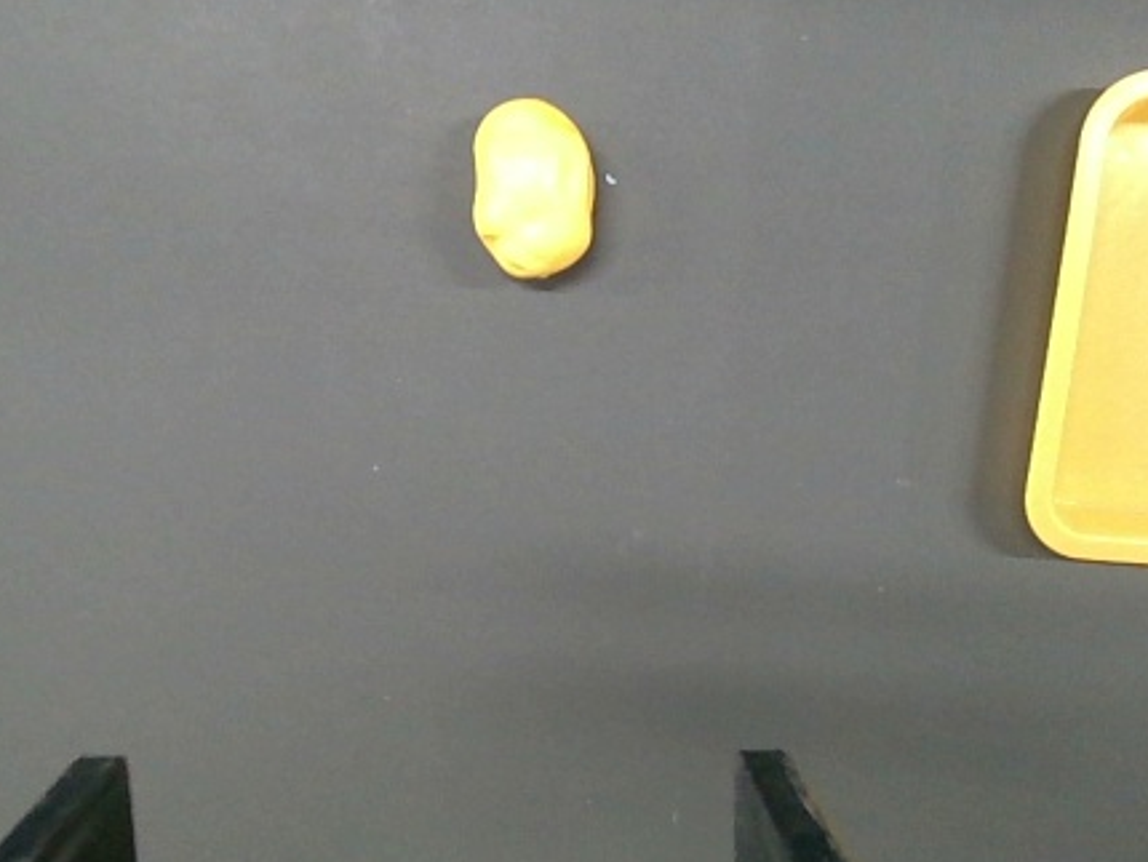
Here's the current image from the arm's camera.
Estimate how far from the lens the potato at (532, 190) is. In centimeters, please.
53.5 cm
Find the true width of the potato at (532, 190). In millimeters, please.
65 mm
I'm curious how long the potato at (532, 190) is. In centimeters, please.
9.5 cm
